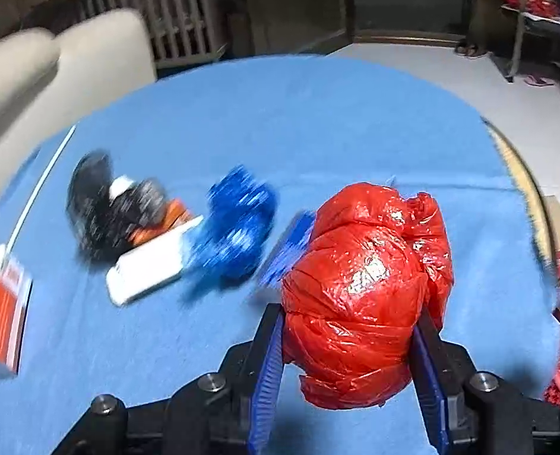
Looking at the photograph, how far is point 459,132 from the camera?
479 millimetres

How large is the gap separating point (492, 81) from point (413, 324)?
2.371 metres

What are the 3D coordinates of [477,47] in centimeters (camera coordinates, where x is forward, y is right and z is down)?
(216.3, 139.9, -133.6)

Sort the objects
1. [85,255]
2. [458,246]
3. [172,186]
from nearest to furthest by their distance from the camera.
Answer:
[458,246] < [85,255] < [172,186]

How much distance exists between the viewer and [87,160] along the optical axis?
14.22 inches

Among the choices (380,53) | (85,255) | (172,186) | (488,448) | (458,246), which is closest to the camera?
(488,448)

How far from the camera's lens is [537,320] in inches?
10.49

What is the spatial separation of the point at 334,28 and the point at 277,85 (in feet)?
6.674

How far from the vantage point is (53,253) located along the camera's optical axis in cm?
43.9

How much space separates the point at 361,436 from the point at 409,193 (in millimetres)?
276

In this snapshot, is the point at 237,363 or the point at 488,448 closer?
the point at 488,448

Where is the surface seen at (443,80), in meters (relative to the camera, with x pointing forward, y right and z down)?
(1.921, 0.960, -0.896)

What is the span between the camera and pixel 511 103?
1.672m

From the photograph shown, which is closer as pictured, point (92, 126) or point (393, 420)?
point (393, 420)

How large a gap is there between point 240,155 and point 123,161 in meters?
0.209

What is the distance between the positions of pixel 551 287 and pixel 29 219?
72.2cm

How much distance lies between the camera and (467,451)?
0.190 ft

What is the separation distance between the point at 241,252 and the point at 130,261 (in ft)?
0.422

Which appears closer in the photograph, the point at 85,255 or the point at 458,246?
the point at 458,246

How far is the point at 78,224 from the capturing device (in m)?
0.382

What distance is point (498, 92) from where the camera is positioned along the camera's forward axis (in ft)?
5.815

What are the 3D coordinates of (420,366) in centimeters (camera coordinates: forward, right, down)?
(8.9, 3.7, 3.8)

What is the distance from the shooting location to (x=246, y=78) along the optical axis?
0.708m
